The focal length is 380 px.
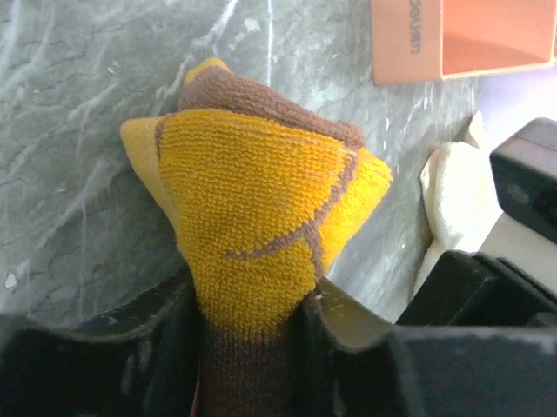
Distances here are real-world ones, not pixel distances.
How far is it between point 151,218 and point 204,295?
47 mm

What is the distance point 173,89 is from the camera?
0.429ft

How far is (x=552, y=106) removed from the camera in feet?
1.531

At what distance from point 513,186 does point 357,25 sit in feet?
0.425

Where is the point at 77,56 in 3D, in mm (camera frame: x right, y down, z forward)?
(-58, -43, 105)

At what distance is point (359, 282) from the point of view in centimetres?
26.0

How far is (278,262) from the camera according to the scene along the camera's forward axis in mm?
95

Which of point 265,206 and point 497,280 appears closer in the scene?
point 265,206

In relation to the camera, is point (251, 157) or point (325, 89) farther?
point (325, 89)

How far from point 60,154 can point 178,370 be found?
0.233 ft

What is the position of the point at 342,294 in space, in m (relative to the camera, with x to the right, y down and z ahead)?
(0.016, 0.022, 0.096)

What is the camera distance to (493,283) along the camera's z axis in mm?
152

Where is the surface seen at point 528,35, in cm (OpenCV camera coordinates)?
(15.3, -10.6, 23.1)

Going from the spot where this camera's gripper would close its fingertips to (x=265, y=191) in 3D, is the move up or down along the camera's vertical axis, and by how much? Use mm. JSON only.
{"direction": "up", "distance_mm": 23}

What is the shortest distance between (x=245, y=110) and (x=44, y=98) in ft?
0.181

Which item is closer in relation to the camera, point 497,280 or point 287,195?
point 287,195

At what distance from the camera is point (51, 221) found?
4.12 inches

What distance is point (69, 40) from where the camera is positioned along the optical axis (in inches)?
4.06

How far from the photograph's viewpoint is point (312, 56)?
0.628ft

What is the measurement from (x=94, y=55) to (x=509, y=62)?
0.237 metres

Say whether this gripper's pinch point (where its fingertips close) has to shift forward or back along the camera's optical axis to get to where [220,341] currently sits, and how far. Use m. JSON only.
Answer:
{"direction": "back", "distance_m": 0.052}

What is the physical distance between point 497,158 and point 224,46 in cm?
11.6

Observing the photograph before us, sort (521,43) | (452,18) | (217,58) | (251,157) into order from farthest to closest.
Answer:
(452,18), (521,43), (217,58), (251,157)

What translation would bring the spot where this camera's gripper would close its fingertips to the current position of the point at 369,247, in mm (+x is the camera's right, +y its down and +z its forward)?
(74, 9, 117)

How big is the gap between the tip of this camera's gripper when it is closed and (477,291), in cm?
9.0

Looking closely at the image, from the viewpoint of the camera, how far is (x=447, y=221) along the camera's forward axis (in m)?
0.312

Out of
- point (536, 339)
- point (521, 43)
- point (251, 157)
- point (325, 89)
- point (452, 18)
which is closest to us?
point (536, 339)
